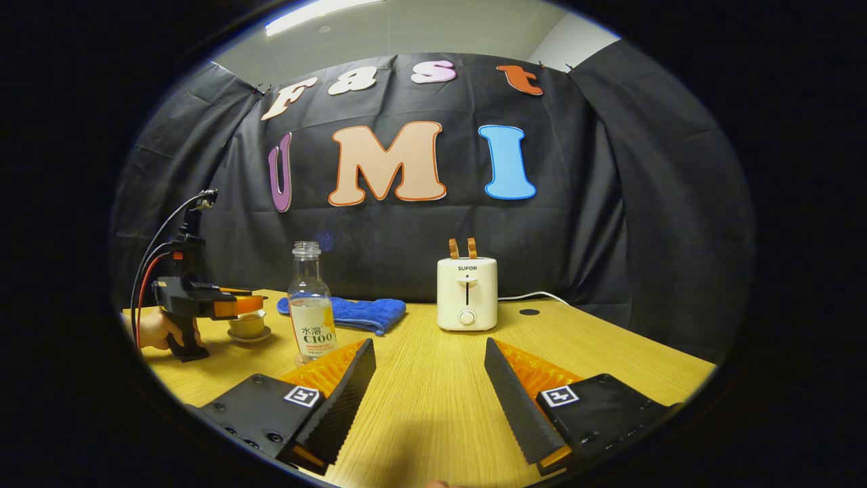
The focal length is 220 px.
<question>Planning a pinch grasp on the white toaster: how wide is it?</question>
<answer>The true width of the white toaster is 12 cm.</answer>
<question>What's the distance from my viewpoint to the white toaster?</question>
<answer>The depth of the white toaster is 41 cm.</answer>
